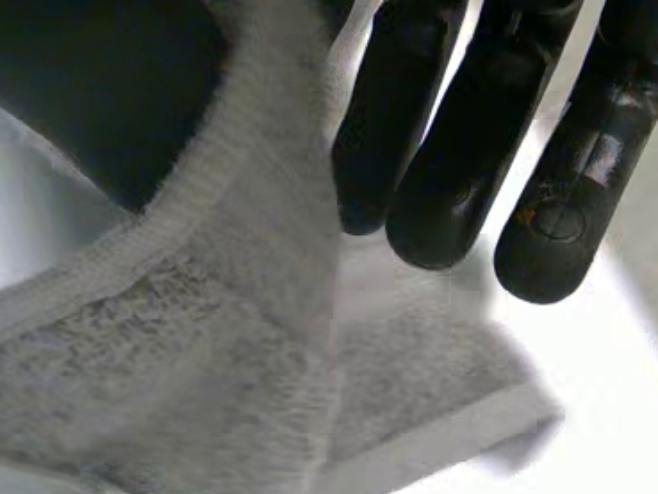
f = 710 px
1. Which of these two is further from the camera: point (653, 77), point (589, 425)?
point (589, 425)
2. the depth at point (564, 205) (inches)? Just the number.
4.3
3. Determine whether point (608, 448) is located at a distance greater than 40 in from the camera.
No.
4. Estimate depth: point (639, 205). Report lengths in inches. Just the number.
25.6
